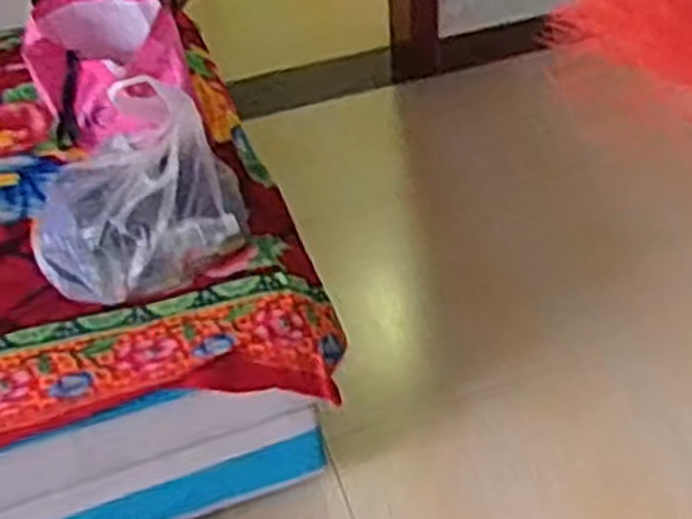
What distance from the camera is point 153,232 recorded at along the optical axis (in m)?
1.379

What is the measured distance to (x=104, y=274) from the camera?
140.8cm

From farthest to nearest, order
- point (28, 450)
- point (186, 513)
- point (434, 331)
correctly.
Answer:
1. point (434, 331)
2. point (186, 513)
3. point (28, 450)

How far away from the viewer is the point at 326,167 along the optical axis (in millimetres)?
2180

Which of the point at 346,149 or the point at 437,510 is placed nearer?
the point at 437,510

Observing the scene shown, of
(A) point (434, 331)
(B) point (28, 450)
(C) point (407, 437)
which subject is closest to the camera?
(B) point (28, 450)

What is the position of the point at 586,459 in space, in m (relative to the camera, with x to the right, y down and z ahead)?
(0.422, 0.351, 1.632)

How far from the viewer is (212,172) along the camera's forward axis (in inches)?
57.56

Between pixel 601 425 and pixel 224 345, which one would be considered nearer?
pixel 224 345

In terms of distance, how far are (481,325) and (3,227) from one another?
42.24 inches

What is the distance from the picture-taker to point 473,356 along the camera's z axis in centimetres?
214.6

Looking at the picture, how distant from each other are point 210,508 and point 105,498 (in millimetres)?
191

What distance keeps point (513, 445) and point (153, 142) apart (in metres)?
0.821

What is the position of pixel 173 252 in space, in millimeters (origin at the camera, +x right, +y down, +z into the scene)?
(-257, -11, 1412)

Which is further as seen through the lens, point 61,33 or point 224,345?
point 61,33

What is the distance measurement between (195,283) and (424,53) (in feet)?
4.118

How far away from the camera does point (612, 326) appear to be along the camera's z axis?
184.9 centimetres

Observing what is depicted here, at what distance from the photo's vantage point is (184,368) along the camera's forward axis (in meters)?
1.345

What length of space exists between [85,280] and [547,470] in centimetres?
84.8

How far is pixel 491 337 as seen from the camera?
2147 millimetres

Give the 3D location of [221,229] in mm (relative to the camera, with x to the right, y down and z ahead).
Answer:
(-196, -48, 1483)

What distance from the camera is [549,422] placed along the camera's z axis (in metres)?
1.688

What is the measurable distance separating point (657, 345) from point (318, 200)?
0.840 meters
